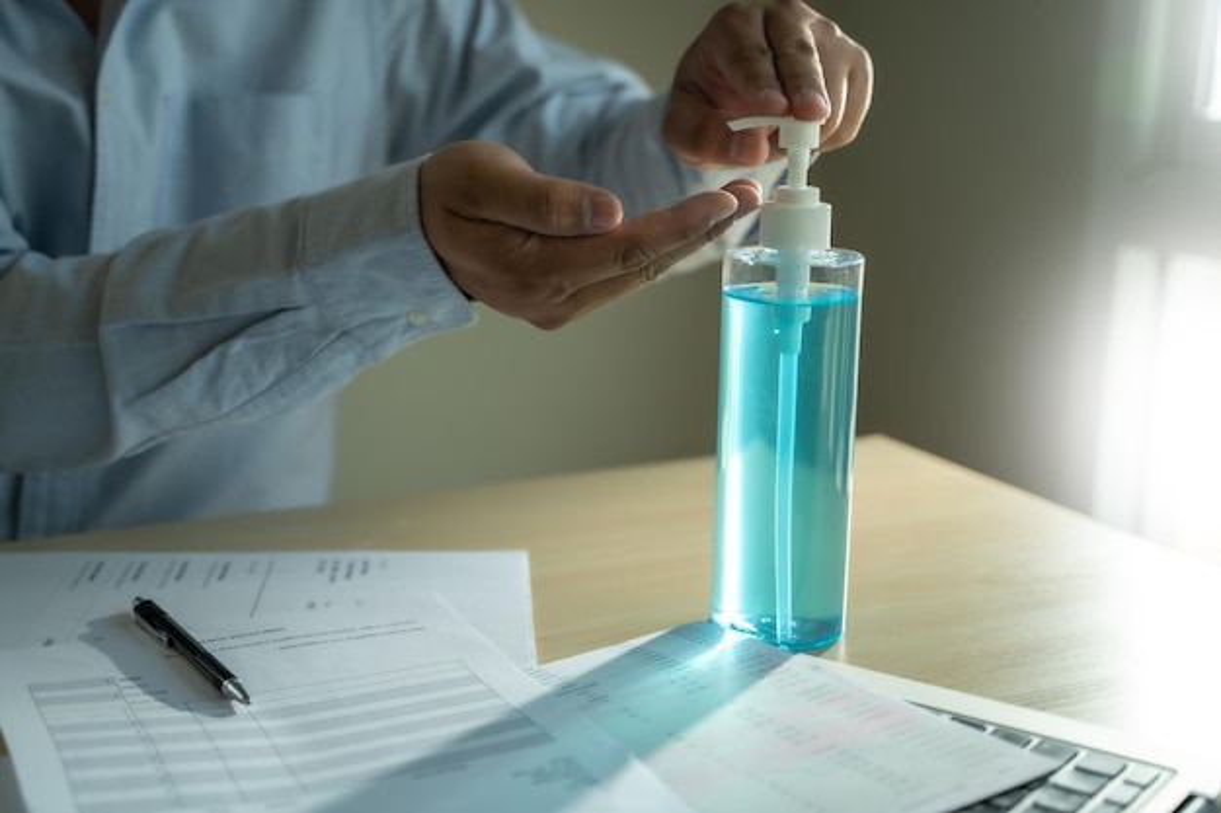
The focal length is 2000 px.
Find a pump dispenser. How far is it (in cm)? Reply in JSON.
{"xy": [787, 414], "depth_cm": 93.1}
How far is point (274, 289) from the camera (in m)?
1.05
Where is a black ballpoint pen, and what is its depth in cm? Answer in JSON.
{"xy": [188, 648], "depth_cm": 92.1}
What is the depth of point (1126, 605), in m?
1.05
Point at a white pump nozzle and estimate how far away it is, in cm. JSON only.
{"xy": [796, 195], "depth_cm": 91.1}
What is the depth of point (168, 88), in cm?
132.6
